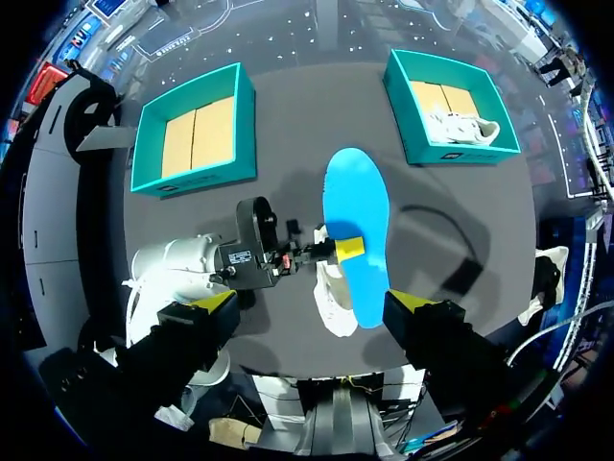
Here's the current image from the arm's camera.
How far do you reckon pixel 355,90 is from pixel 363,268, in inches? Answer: 20.3 inches
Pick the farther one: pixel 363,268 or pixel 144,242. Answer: Pixel 144,242
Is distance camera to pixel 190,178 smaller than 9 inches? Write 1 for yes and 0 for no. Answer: 0
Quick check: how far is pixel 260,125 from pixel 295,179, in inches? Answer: 7.7 inches
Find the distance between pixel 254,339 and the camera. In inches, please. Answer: 20.2 inches
